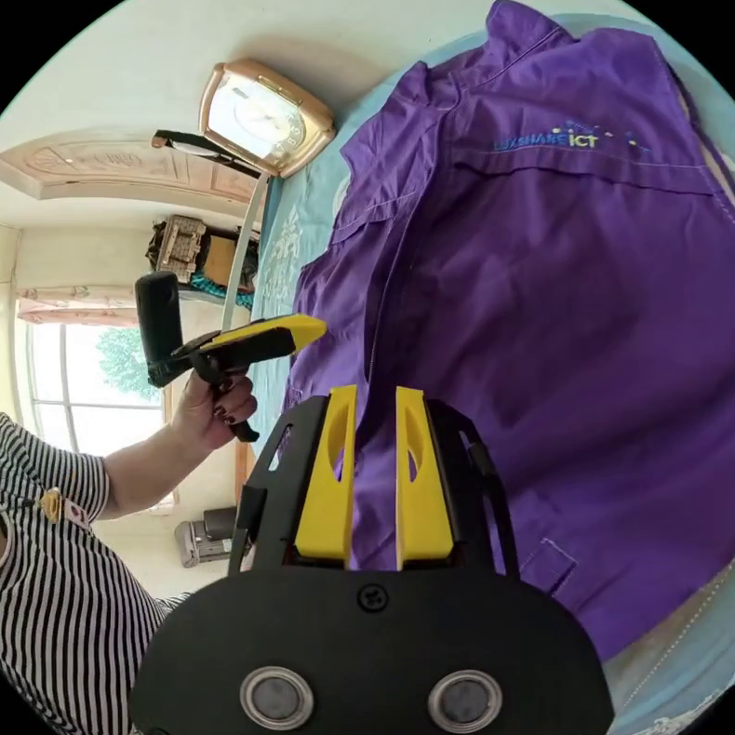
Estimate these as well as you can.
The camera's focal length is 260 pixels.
In terms of distance to the camera, between the spot at pixel <326, 167> and the spot at pixel <194, 385> the larger belongs to the spot at pixel <326, 167>.
As the crow flies, the spot at pixel <181, 565> to the spot at pixel <447, 359> is 4346 mm.
Relative to the camera, the spot at pixel <434, 473> sits at a depth of 75 mm.
The vector from the spot at pixel <581, 485> to the spot at pixel <194, 385> has a length of 310 mm.
